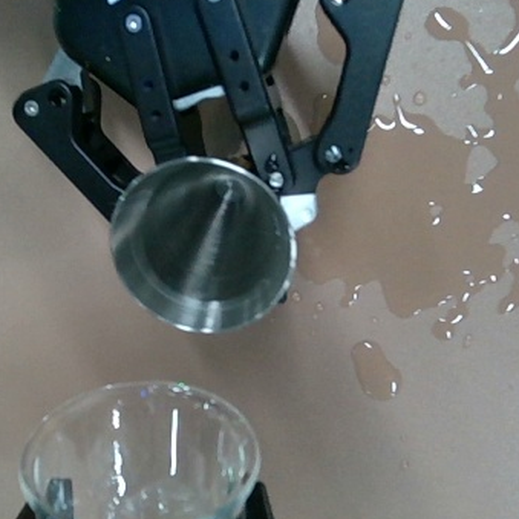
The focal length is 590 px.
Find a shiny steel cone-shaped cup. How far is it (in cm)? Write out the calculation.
Position in the image: (201, 233)
Endpoints: (162, 164), (242, 325)
Size in the image = sqrt((242 - 162)**2 + (325 - 164)**2) = 180 px
Physical size ~ 5.0 cm
Depth = focal length * physical size / size in the image = 590 * 5.0 / 180 = 16.4 cm
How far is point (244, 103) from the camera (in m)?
0.162
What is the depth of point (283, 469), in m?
0.302
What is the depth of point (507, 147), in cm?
24.6
